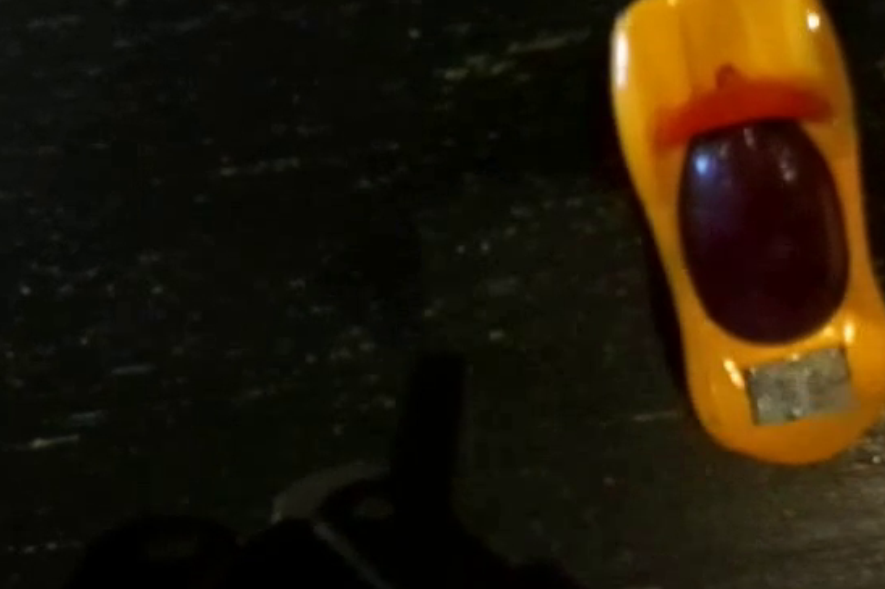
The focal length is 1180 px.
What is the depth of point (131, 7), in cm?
16.9
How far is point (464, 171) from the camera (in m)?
0.175
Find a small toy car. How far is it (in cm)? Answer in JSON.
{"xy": [761, 231], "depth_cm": 15.6}
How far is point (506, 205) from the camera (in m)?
0.177
